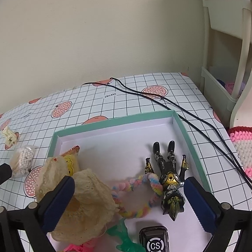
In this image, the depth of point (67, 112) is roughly 337mm.
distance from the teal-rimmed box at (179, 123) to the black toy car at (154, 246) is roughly 182mm
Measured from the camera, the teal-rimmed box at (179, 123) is 211mm away.
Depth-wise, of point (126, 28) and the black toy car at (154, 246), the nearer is the black toy car at (154, 246).
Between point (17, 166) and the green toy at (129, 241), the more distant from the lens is point (17, 166).
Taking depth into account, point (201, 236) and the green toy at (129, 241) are 93mm apart.
